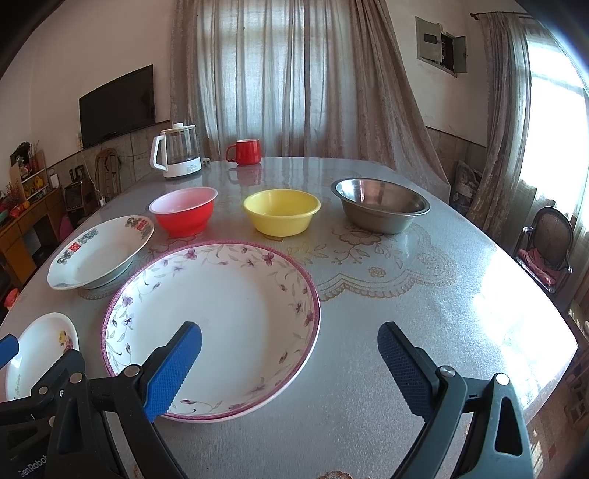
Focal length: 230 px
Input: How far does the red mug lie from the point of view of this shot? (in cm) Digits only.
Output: 69.5
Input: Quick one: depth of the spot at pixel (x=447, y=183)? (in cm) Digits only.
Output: 165.4
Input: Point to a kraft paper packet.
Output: Can't see any kraft paper packet.
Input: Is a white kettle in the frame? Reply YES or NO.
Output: YES.
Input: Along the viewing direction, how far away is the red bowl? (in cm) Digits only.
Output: 29.1
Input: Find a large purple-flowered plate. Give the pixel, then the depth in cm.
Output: (x=221, y=313), 20.5 cm
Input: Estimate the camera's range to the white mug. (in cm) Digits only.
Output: No white mug in view.
